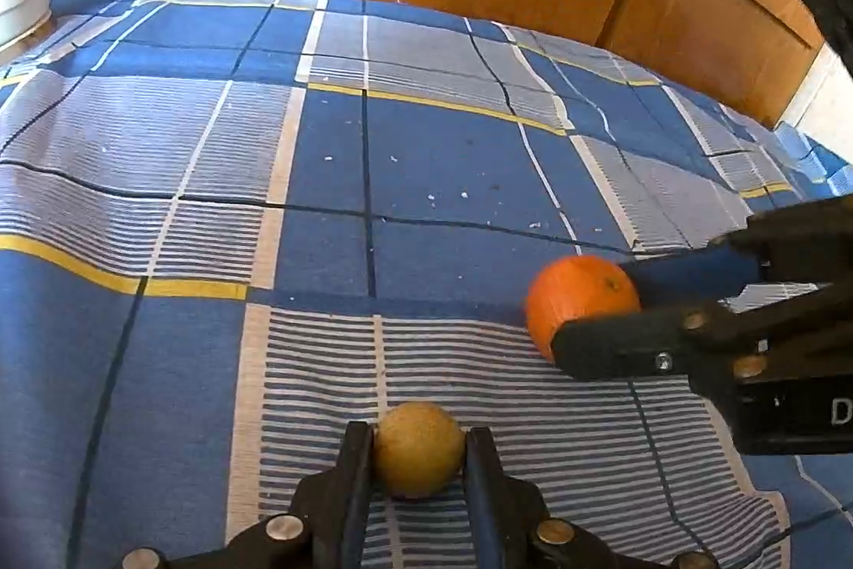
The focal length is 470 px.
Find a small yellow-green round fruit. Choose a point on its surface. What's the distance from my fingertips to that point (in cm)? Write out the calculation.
Where the fingertips would meet: at (413, 439), depth ≈ 13.1 cm
Small yellow-green round fruit: at (419, 440), depth ≈ 11.0 cm
Ahead = object depth − fingertip depth = 11.0 − 13.1 = -2.1 cm
Right of the fingertips ≈ 0.1 cm
Down from the fingertips ≈ -0.5 cm
Straight-line distance = √(ahead² + right² + down²) = √((-2.1)² + 0.1² + (-0.5)²) = 2.2 cm
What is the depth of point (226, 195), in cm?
17.4
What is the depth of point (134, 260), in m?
0.143
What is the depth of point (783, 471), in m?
0.143
